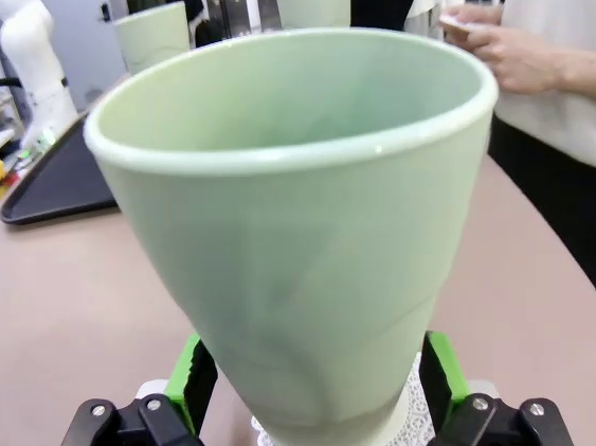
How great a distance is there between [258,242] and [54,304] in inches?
10.55

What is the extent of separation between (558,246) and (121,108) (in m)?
0.280

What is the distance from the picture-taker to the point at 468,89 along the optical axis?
0.075 metres

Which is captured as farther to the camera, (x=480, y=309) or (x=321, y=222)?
(x=480, y=309)

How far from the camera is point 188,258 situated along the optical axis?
0.067 m

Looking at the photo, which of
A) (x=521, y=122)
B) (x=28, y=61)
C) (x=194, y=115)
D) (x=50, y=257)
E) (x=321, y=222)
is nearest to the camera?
(x=321, y=222)

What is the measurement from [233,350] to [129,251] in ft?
0.776

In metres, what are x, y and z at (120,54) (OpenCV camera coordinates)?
(-1.954, -1.857, 3.621)

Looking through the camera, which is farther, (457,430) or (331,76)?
(331,76)

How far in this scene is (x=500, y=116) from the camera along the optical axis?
0.492 m

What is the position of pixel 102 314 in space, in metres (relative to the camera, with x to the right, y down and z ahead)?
(-0.136, 0.063, 0.238)

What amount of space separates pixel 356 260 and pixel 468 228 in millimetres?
230

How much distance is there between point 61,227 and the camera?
330 mm

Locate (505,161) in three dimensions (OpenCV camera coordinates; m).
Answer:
(0.322, -0.098, 0.531)

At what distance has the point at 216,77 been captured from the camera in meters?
0.107

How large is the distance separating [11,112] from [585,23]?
397.4cm

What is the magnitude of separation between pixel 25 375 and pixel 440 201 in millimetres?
271

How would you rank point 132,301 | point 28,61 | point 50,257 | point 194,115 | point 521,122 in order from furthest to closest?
point 28,61, point 521,122, point 50,257, point 132,301, point 194,115

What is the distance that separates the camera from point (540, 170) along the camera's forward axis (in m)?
0.462

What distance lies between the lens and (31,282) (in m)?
0.272

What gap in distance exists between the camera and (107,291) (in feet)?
0.838

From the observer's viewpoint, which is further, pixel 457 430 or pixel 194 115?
pixel 194 115

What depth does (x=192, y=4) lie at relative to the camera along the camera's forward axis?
3.349 metres
